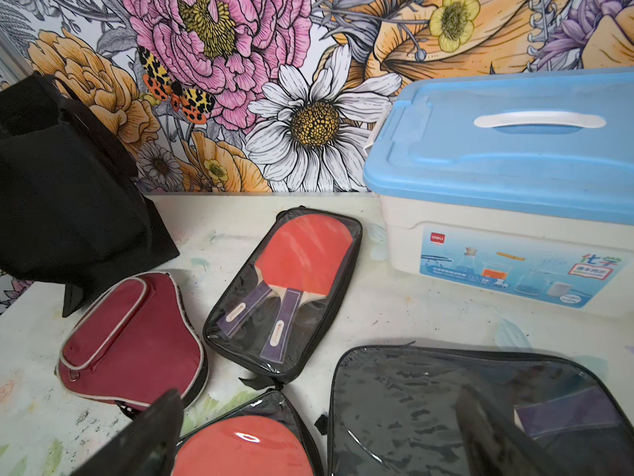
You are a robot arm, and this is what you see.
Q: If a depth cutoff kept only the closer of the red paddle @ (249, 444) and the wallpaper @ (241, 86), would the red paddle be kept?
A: yes
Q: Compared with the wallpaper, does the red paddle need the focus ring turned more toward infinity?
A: no
